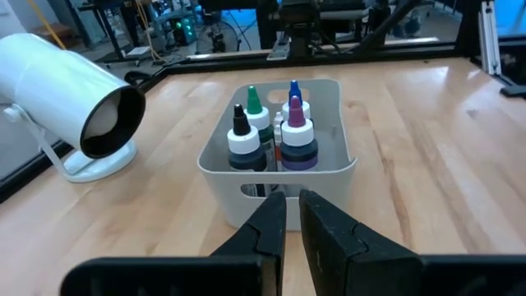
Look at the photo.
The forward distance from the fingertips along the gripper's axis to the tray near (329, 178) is 93 millimetres.
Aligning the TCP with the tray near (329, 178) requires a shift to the right.
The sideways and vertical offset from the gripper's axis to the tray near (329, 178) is 40 millimetres to the right and 36 millimetres down.
